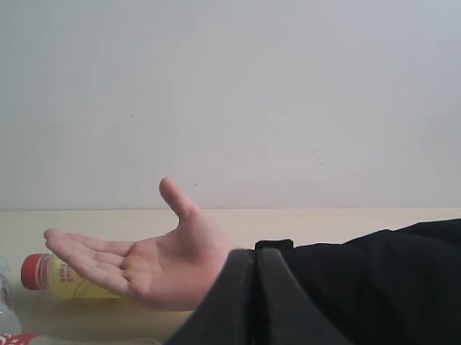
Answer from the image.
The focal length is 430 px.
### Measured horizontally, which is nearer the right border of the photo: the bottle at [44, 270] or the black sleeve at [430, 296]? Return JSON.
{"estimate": "the black sleeve"}

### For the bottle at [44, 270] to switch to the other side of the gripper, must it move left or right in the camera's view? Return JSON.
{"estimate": "right"}

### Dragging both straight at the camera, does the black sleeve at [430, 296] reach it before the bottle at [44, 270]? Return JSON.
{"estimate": "yes"}

